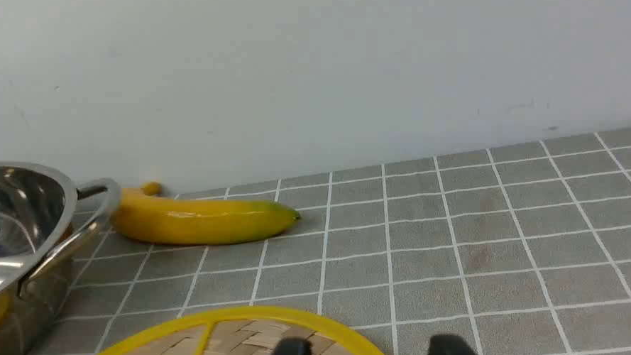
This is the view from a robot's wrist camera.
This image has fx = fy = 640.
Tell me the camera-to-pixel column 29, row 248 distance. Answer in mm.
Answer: About 538mm
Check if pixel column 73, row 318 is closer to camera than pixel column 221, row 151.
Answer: Yes
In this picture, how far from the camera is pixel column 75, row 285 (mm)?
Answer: About 489mm
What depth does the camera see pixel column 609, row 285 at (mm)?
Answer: About 384mm
